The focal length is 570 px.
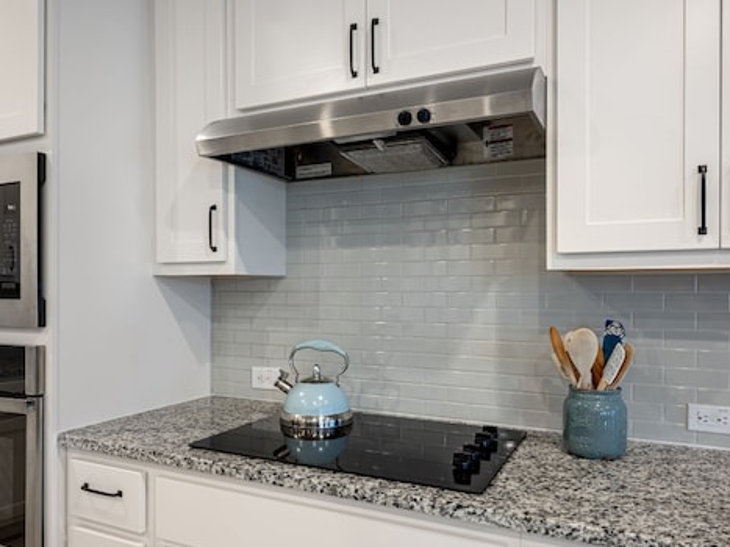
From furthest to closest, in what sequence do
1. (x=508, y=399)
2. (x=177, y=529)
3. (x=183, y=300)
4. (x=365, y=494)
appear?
(x=183, y=300) > (x=508, y=399) > (x=177, y=529) > (x=365, y=494)

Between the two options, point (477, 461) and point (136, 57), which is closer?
point (477, 461)

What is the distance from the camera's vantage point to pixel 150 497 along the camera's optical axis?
1538 mm

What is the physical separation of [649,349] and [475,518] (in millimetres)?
799

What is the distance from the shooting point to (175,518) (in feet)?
4.89

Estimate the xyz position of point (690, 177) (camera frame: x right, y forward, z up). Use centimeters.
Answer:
(73, 129, 21)

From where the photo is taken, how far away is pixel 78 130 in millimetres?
1749

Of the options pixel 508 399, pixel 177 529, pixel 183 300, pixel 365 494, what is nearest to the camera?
pixel 365 494

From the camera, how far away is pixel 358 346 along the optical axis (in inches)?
79.2

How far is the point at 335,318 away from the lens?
6.75ft

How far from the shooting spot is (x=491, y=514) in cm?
112

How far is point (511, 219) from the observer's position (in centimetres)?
178

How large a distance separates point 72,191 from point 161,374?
0.70 meters

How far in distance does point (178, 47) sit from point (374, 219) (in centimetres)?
88

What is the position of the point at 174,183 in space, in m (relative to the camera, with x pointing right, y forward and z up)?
(-0.65, 1.94, 0.30)

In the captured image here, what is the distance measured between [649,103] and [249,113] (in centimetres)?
115

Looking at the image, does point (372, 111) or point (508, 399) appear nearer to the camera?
point (372, 111)

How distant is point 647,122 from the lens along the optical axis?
4.36 feet

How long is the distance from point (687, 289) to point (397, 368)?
91 centimetres

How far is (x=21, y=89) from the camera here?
1700mm

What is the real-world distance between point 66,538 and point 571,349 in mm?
1562

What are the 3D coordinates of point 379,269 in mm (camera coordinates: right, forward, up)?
(49, 1988, 12)

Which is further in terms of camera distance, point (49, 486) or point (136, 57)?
point (136, 57)
